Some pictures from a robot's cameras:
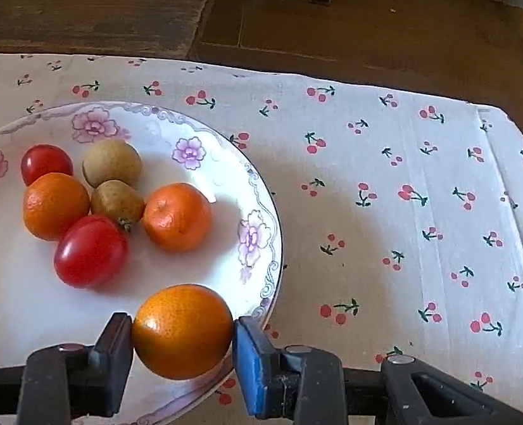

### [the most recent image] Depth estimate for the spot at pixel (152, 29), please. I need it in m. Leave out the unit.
0.356

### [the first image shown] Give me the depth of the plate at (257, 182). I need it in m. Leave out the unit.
0.225

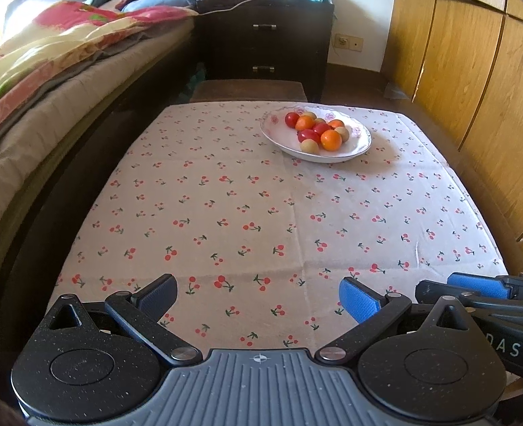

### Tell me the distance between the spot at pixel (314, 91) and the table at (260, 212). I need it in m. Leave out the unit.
0.980

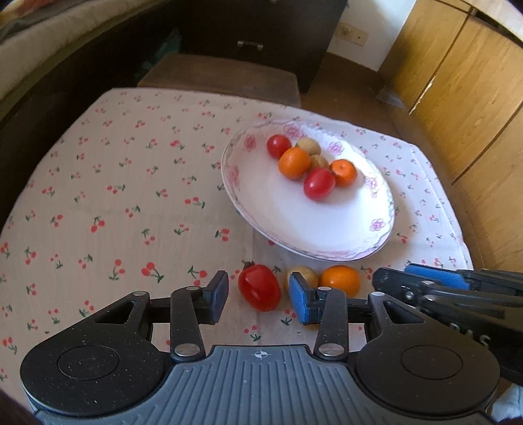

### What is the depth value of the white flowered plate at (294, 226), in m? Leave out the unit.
0.230

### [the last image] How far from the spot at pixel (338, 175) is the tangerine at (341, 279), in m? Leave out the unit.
0.126

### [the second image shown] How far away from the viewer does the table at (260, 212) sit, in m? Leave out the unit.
0.303

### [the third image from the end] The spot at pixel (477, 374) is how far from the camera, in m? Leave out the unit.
0.207

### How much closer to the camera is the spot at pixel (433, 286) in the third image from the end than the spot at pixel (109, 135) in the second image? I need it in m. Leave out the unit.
0.132

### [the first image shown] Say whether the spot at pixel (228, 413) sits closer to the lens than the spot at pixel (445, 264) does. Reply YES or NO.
YES

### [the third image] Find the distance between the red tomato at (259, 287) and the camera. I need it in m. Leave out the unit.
0.172

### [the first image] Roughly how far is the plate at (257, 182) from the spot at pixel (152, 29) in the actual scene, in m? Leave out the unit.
0.206

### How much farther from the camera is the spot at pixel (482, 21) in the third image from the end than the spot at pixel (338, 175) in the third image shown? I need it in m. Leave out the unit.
0.700

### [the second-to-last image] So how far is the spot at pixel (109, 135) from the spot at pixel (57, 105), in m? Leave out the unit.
0.135

